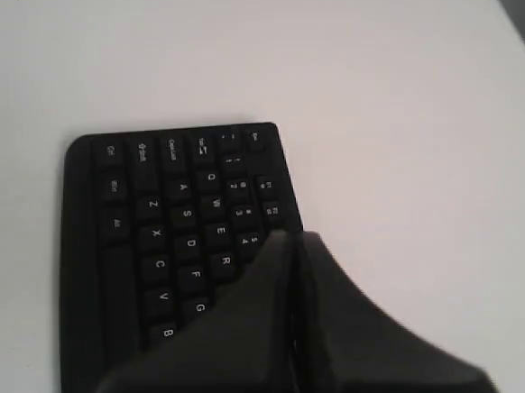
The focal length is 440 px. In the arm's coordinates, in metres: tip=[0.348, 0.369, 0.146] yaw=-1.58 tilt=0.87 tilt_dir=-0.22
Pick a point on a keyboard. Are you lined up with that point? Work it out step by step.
Keyboard: at (154, 200)
Spot straight below the gripper: (215, 349)
Offset right in the image ≈ -0.047 m
Offset up in the image ≈ 0.082 m
Image right, in the arm's axes = (cos(yaw), sin(yaw)) = (cos(-1.58), sin(-1.58)) = (-0.009, -1.000)
Image up, in the arm's axes = (-sin(yaw), cos(yaw)) = (1.000, -0.009)
Move = offset right × image right + offset up × image up = -0.047 × (-0.009, -1.000) + 0.082 × (1.000, -0.009) = (0.082, 0.046) m
New position = tip + move = (0.348, 0.369) + (0.082, 0.046) = (0.430, 0.415) m
Distance to move = √(0.082² + 0.046²) = 0.094 m
Lined up (within 0.02 m)? 0.094 ≥ 0.02, so no
